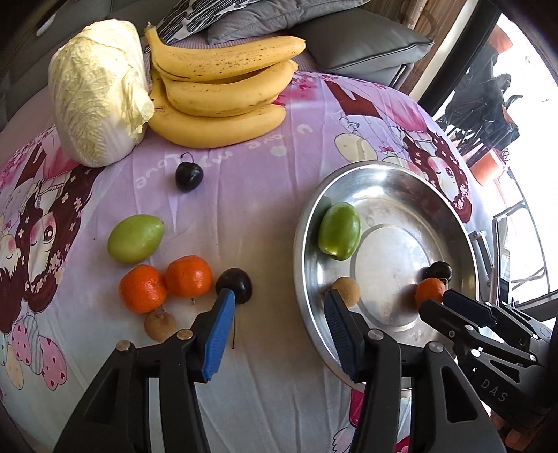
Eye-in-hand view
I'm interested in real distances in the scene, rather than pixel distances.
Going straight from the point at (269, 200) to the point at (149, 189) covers 12.3 cm.
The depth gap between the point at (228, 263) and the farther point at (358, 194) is 3.9 cm.
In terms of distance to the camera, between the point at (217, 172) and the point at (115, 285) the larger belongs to the point at (217, 172).
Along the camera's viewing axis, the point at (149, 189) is 18.3 cm out.
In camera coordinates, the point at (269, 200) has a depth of 19.9 cm.
